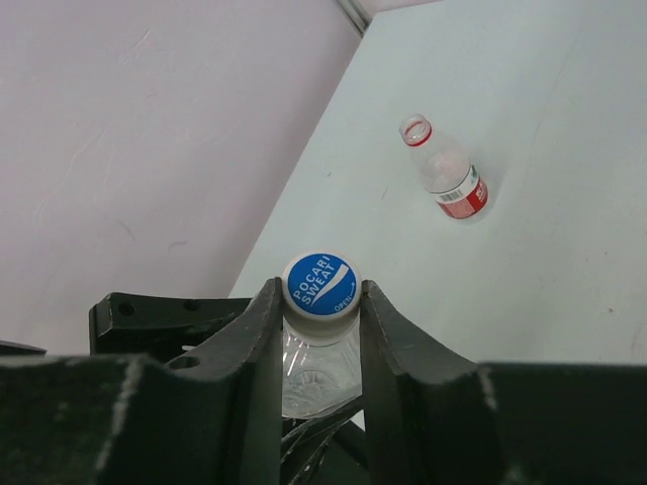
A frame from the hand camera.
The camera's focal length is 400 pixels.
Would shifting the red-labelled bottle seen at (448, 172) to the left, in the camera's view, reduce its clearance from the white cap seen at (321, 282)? Yes
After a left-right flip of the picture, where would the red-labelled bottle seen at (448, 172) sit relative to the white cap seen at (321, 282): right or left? Left
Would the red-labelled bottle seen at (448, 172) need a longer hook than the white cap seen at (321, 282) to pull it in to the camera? Yes
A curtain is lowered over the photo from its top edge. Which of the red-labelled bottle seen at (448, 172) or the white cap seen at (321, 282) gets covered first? The red-labelled bottle
